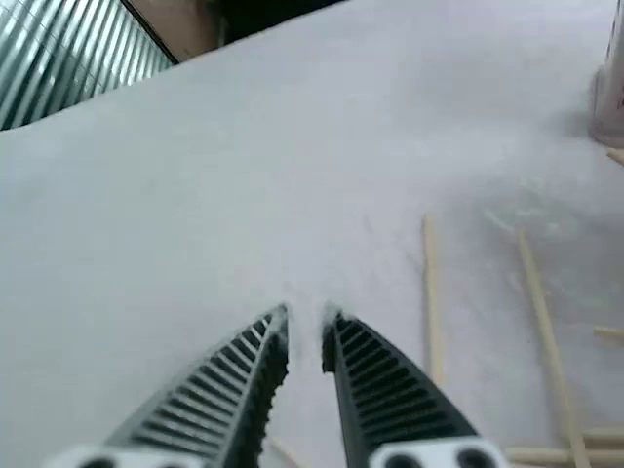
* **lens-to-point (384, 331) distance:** 228 mm.
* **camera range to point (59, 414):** 276 mm.
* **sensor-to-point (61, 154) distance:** 386 mm.
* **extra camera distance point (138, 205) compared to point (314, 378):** 94 mm.
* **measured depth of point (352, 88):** 307 mm.
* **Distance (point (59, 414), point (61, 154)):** 219 mm.
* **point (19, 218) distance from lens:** 364 mm.
